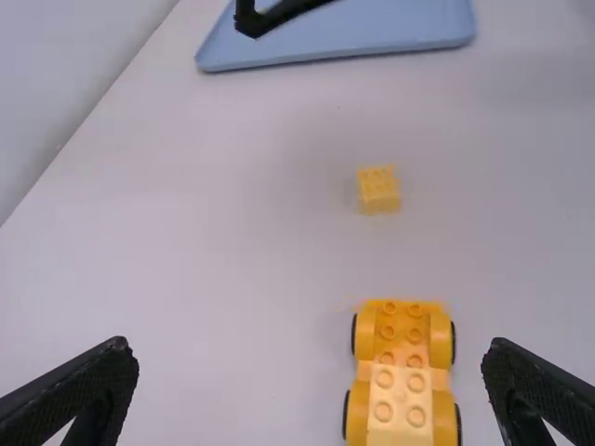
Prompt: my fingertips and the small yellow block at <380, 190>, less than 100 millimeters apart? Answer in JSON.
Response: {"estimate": false}

